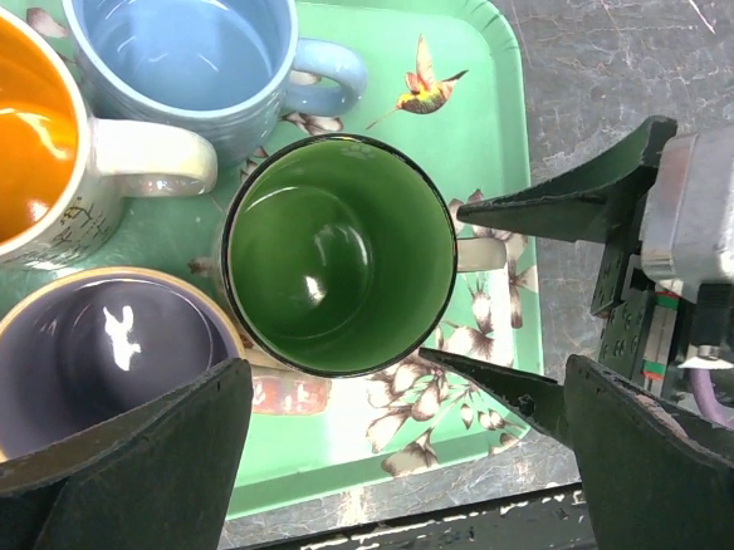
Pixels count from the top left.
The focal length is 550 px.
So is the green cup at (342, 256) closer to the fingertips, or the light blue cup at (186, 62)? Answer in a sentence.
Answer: The hand is nearer to either the green cup at (342, 256) or the light blue cup at (186, 62), and that one is the green cup.
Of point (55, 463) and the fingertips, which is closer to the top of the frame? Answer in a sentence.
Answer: The fingertips are nearer the top of the frame than point (55, 463).
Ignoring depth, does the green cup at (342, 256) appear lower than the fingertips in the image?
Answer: No.
